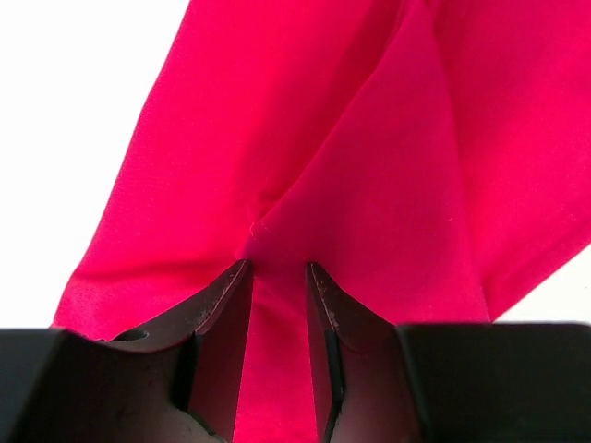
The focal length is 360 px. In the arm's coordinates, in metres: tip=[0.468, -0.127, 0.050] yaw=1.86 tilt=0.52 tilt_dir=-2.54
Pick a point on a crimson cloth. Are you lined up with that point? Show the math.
Crimson cloth: pixel (394, 143)
Going straight down, the gripper lands at: (281, 261)
Error right in the picture ≈ 0.042 m
Error up in the picture ≈ 0.051 m
Picture right, in the arm's axes = (cos(yaw), sin(yaw)) = (cos(1.86), sin(1.86)) = (-0.285, 0.958)
Picture up, in the arm's axes = (-sin(yaw), cos(yaw)) = (-0.958, -0.285)
Move = error right × picture right + error up × picture up = 0.042 × (-0.285, 0.958) + 0.051 × (-0.958, -0.285) = (-0.061, 0.026) m
Goal = tip + move = (0.468, -0.127) + (-0.061, 0.026) = (0.407, -0.101) m
Distance to move = √((-0.061)² + 0.026²) = 0.066 m
Lined up (within 0.02 m)? 0.066 ≥ 0.02, so no
